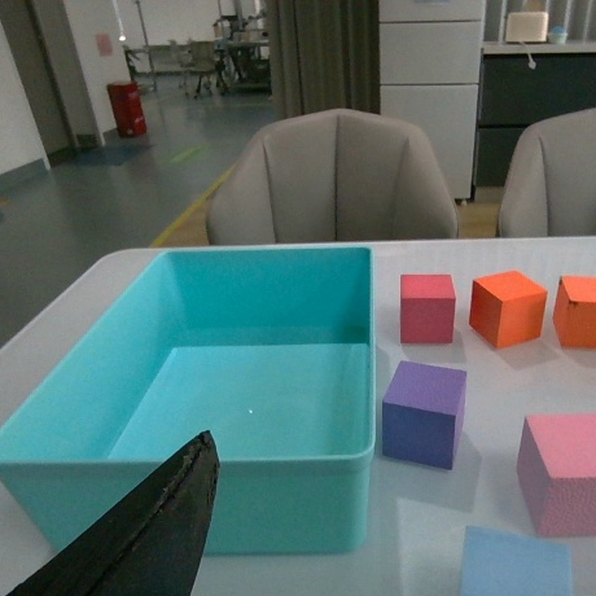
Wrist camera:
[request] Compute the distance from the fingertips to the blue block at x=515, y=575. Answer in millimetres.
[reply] The blue block at x=515, y=575 is 216 mm away.
